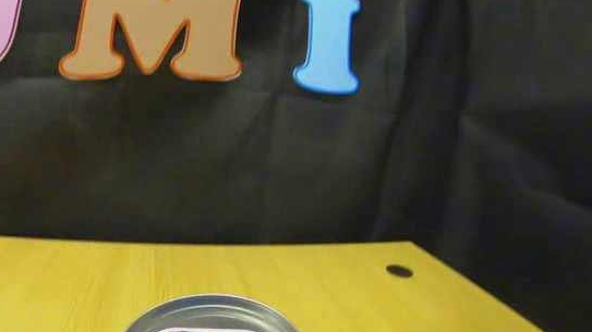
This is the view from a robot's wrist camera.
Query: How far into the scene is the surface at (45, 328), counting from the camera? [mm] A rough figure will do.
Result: 287 mm
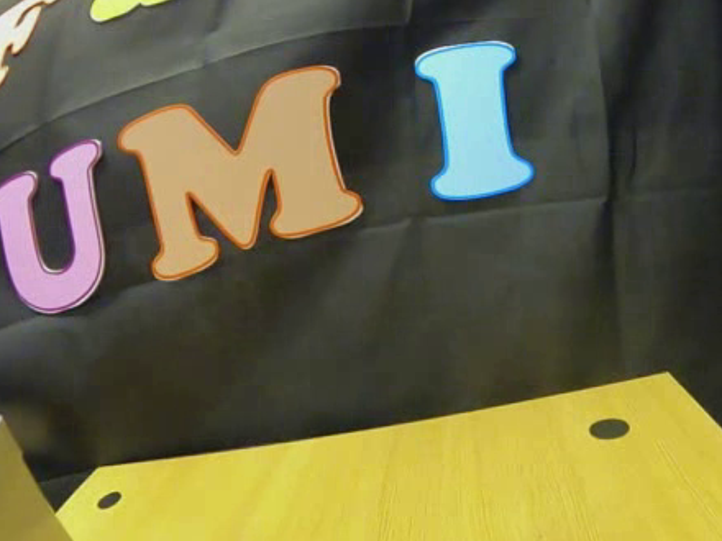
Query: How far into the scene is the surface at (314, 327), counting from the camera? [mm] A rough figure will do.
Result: 884 mm
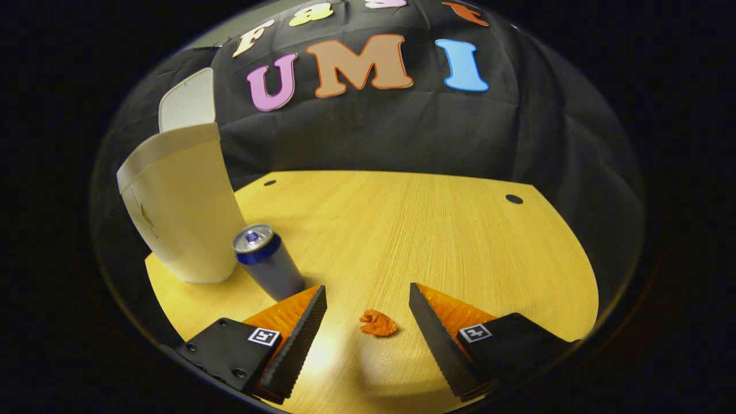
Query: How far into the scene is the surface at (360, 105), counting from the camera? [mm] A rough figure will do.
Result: 549 mm
